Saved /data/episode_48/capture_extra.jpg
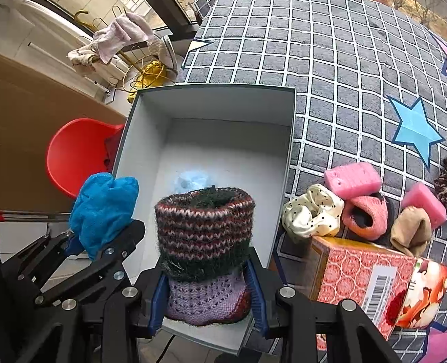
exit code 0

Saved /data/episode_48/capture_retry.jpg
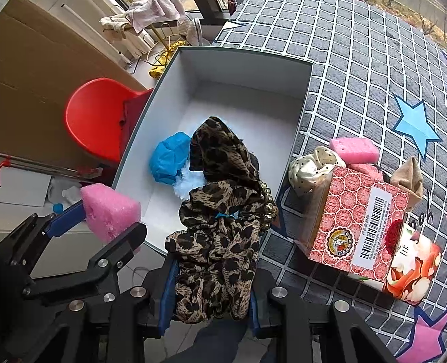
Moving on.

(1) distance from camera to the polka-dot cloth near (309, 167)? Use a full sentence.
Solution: The distance between the lens and the polka-dot cloth near (309, 167) is 0.240 m.
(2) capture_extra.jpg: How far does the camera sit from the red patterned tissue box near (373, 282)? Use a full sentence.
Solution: The red patterned tissue box near (373, 282) is at a depth of 0.102 m.
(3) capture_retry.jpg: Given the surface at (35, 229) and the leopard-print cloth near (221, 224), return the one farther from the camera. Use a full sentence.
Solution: Checking the surface at (35, 229) against the leopard-print cloth near (221, 224), the farther from the camera turns out to be the surface at (35, 229).
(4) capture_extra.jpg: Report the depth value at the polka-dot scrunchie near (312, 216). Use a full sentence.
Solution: The polka-dot scrunchie near (312, 216) sits 0.221 m from the camera.
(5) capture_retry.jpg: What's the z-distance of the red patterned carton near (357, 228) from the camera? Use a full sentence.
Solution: The photo places the red patterned carton near (357, 228) at a depth of 0.134 m.
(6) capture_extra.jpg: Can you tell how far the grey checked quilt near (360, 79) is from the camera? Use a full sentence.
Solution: The z-distance from the camera to the grey checked quilt near (360, 79) is 0.264 m.
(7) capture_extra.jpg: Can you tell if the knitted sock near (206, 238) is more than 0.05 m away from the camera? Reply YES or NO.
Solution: YES
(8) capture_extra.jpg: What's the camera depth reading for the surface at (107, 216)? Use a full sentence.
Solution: The surface at (107, 216) is at a depth of 0.125 m.
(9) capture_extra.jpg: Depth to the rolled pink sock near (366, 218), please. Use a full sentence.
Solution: From the look of it, the rolled pink sock near (366, 218) is 0.194 m from the camera.
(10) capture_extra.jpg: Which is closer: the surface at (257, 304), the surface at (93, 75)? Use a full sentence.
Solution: Of the surface at (257, 304) and the surface at (93, 75), nearest the camera position is the surface at (257, 304).
